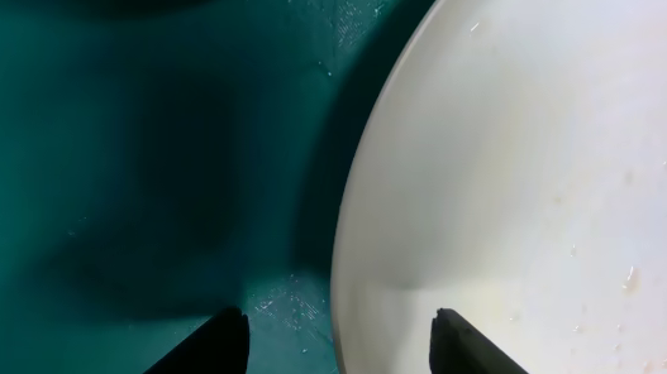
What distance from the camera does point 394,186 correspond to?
0.322ft

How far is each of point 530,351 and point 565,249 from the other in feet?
0.111

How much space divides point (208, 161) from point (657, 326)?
0.485ft

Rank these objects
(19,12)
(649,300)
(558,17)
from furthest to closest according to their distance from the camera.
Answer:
1. (649,300)
2. (558,17)
3. (19,12)

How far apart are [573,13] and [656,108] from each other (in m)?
0.038

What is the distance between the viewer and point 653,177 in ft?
0.378

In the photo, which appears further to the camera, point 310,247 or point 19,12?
point 310,247

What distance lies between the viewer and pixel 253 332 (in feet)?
0.336

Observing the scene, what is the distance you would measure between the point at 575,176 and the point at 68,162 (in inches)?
4.87

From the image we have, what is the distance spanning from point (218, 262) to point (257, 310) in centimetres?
1.6

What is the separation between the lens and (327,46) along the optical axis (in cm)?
8.9

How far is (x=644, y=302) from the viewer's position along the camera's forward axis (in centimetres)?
12.7

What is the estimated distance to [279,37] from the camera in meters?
0.086

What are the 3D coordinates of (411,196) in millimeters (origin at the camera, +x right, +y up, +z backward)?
(19, -2, -100)

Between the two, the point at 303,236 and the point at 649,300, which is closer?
the point at 303,236

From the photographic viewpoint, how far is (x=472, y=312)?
4.51 inches

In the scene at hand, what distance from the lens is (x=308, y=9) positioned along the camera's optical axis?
0.281 feet

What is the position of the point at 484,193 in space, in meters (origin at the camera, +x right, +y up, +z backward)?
(0.039, -0.002, -0.106)

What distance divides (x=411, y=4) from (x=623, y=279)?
10.4 cm

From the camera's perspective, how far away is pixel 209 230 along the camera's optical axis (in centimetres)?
9.4

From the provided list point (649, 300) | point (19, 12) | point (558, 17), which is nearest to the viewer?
point (19, 12)

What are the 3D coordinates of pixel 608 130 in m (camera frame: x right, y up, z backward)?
(0.074, 0.015, -0.109)
